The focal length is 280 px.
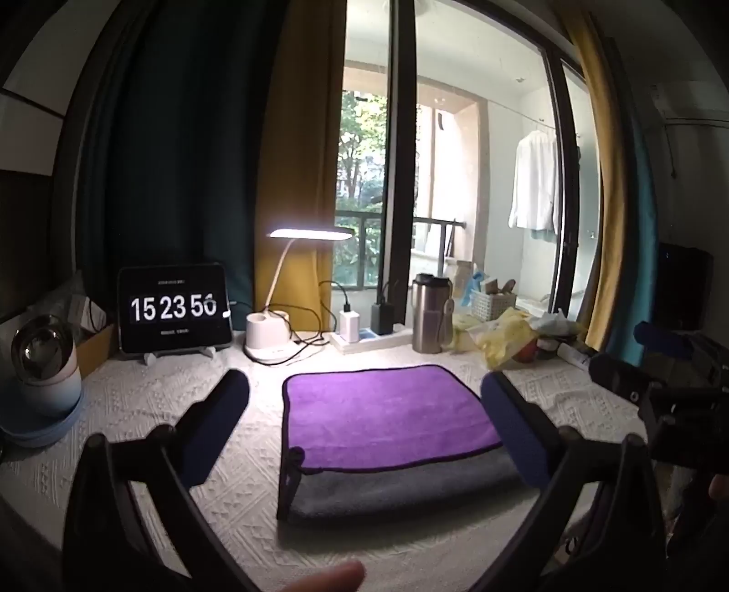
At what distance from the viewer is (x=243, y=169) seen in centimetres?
49.9

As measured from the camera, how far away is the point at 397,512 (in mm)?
191

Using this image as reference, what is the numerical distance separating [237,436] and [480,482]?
0.935ft

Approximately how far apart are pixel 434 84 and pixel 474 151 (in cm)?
73.1

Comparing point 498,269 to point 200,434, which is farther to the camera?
point 498,269

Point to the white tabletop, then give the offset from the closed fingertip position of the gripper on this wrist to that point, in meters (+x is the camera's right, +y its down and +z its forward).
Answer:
(150, 400), offset (-0.318, 0.126, 0.178)

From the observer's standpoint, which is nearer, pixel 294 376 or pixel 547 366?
pixel 294 376

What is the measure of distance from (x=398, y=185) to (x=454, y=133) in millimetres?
2302

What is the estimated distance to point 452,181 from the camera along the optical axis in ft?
8.448

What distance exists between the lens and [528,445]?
0.228 feet

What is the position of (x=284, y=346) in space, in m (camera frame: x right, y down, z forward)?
(-0.162, 0.109, 0.561)

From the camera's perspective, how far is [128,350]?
0.390m

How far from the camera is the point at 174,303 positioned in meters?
0.476

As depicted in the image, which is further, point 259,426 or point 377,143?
point 377,143

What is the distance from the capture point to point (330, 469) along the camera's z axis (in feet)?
0.831

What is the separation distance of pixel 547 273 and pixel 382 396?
236.4 cm

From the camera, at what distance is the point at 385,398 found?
407 millimetres

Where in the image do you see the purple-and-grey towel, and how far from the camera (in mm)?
(387, 436), 318 mm

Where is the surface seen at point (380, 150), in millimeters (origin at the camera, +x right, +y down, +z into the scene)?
(62, -488, 863)
